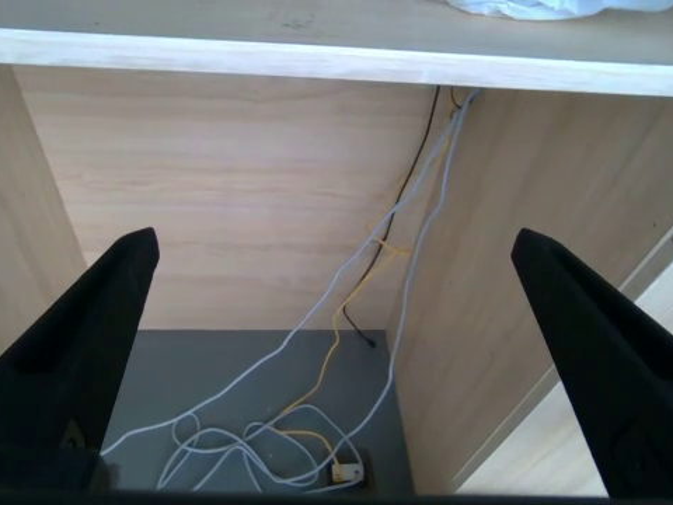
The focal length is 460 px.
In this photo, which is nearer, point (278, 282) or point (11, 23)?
point (11, 23)

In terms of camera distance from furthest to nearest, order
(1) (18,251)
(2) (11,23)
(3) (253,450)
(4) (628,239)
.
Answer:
1. (3) (253,450)
2. (1) (18,251)
3. (4) (628,239)
4. (2) (11,23)

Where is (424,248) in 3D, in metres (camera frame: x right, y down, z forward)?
(0.188, -0.006, 1.023)

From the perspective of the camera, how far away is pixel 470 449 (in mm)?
808

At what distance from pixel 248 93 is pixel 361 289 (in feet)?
1.87

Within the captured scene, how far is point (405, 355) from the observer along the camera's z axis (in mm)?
1134

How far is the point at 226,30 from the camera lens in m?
0.25

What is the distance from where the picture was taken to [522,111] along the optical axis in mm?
674

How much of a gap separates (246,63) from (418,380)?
0.93 metres

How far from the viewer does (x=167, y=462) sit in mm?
1031

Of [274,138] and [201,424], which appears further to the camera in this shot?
[201,424]

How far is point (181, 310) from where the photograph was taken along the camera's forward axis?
119.6 centimetres

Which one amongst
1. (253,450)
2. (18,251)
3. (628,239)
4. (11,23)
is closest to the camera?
(11,23)

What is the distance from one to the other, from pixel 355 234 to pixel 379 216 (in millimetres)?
71

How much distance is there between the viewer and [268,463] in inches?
41.50

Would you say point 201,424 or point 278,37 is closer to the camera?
point 278,37

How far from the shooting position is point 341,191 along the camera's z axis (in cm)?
97.1

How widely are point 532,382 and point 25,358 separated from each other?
654 millimetres

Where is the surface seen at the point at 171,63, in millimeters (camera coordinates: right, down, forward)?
(-84, -96, 235)

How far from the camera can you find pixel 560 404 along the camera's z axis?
619 mm

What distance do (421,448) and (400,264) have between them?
0.41 metres

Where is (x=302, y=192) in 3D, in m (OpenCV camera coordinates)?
(-0.070, -0.121, 0.967)

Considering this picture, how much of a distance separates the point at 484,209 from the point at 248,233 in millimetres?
505
